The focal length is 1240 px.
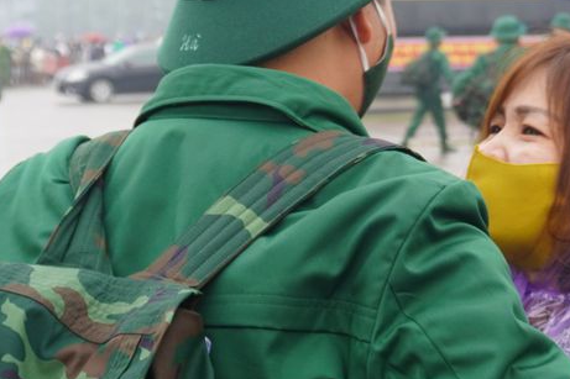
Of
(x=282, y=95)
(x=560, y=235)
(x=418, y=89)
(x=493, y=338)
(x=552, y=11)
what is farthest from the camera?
(x=552, y=11)

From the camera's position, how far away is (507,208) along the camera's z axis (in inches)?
76.7

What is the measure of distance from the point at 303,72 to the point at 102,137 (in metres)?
0.30

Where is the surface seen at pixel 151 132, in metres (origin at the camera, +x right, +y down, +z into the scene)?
(-0.17, -0.07, 1.61)

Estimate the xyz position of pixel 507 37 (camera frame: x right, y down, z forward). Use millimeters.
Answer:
(2388, -1638, 13182)

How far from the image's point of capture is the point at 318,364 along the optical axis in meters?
1.38

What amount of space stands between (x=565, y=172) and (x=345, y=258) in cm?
68

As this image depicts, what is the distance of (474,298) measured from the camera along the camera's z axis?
1314 millimetres

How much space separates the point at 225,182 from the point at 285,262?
6.8 inches

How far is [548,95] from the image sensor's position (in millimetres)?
1967

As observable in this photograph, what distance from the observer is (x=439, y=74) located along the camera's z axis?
17558 millimetres

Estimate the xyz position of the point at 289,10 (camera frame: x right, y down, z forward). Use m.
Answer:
(0.01, -0.23, 1.59)

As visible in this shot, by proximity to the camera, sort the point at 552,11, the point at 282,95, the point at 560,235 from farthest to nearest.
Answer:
1. the point at 552,11
2. the point at 560,235
3. the point at 282,95

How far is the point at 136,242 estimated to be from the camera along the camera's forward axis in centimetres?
153

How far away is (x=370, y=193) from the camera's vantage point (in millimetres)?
1367

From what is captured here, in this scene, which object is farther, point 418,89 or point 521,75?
point 418,89

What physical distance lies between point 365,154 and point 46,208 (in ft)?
1.55

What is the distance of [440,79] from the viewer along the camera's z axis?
58.7ft

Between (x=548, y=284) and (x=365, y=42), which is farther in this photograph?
(x=548, y=284)

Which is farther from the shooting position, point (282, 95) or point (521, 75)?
point (521, 75)

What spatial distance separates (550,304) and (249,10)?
30.2 inches

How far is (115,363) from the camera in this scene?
131 cm

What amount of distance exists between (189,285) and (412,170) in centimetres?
28
